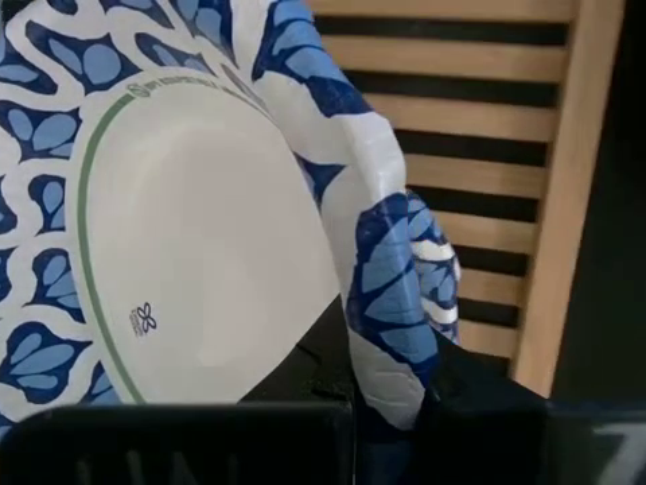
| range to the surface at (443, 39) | 8 inches |
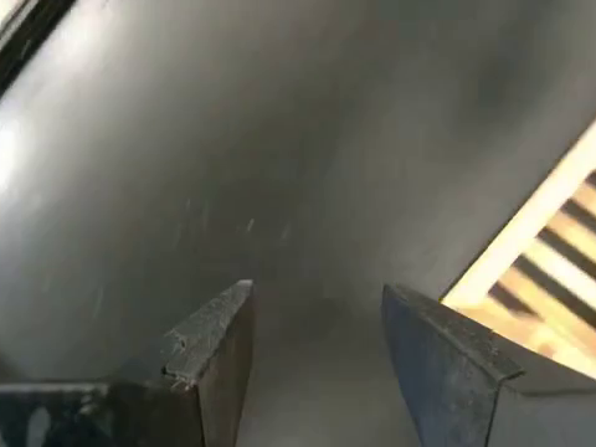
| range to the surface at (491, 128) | 12 inches |
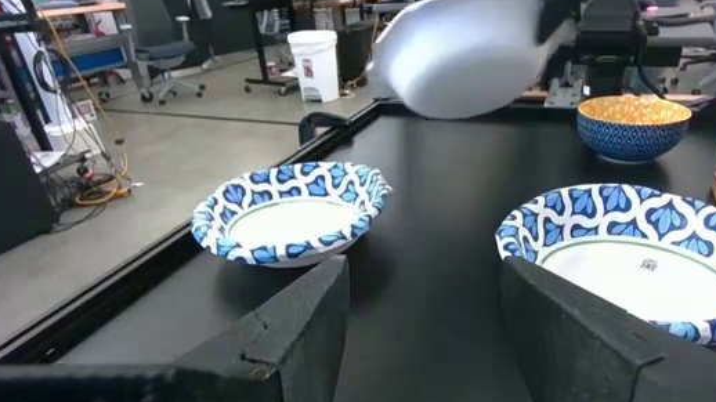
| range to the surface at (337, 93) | 178 inches |
